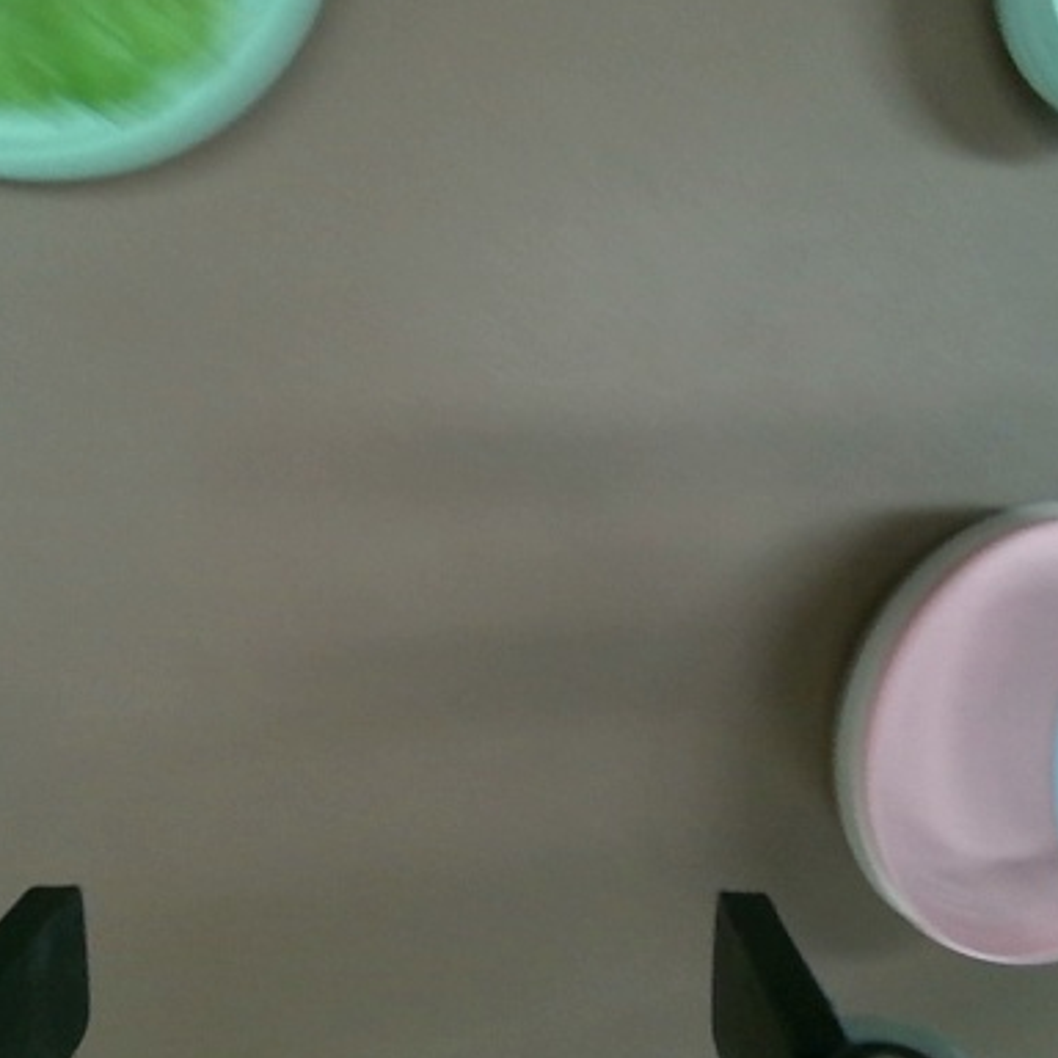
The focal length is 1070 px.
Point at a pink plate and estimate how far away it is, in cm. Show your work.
Pixel: (968, 657)
Opposite edges: (949, 947), (1027, 507)
Apparent size = sqrt((1027 - 949)^2 + (947 - 507)^2) = 447 px
Real size: about 18.6 cm
Depth = focal length * real size / apparent size = 1070 * 18.6 / 447 = 44.5 cm
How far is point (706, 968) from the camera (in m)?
0.46
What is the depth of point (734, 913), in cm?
14.1
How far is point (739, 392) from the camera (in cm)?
42.2
